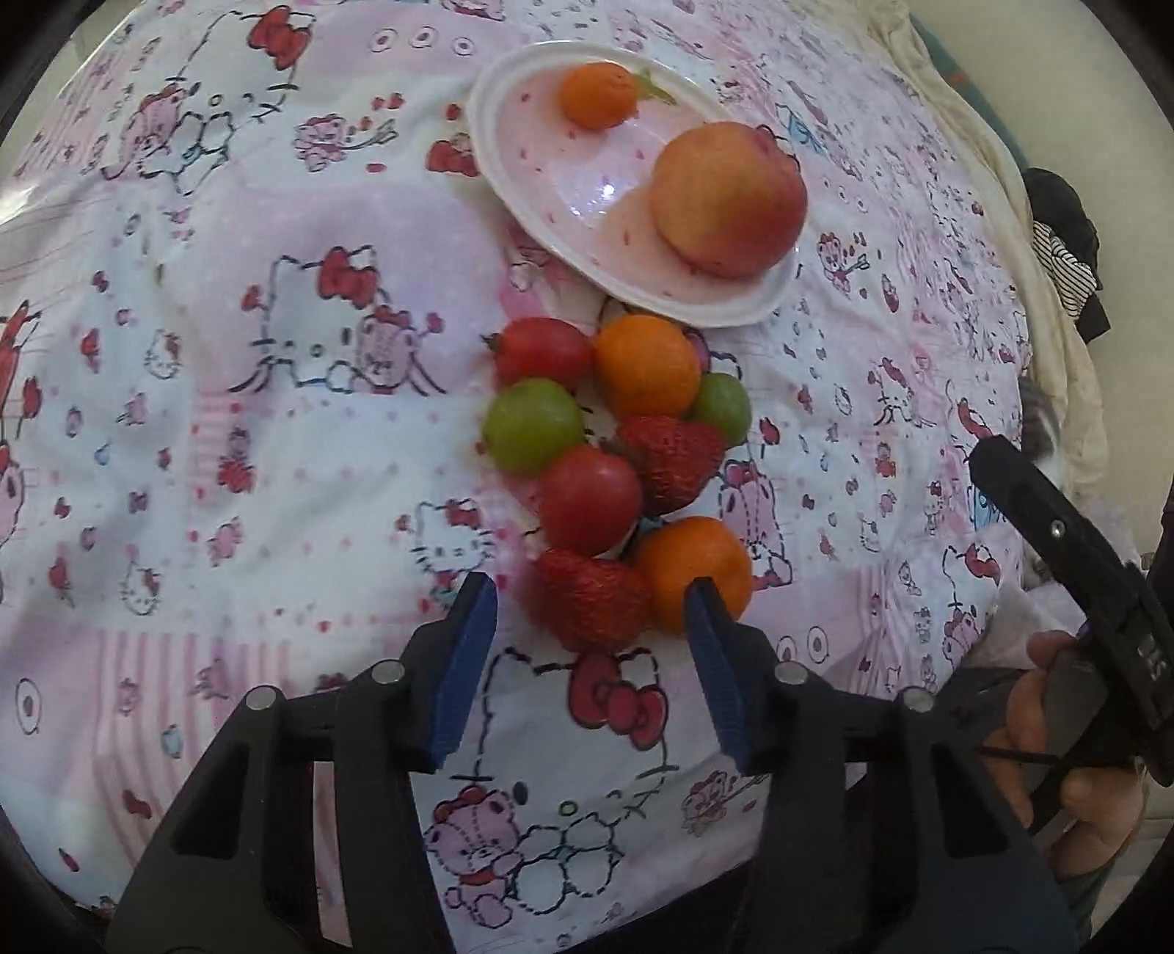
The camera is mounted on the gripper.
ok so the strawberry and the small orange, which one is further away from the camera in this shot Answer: The small orange is the more distant one.
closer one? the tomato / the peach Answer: The tomato is closer.
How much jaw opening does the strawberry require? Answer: Probably around 4.0 cm.
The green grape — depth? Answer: About 14.1 cm.
